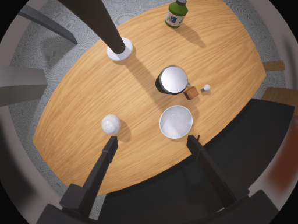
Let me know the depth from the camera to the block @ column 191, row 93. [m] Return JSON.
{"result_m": 0.302}
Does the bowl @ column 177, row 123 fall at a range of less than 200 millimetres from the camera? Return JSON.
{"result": false}
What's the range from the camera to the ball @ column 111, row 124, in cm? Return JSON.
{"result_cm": 28.4}
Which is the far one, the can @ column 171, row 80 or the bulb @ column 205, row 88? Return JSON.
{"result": "bulb"}
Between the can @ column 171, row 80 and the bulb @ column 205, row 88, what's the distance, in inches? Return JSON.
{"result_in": 7.1}
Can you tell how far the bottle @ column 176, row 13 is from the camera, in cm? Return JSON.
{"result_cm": 19.7}
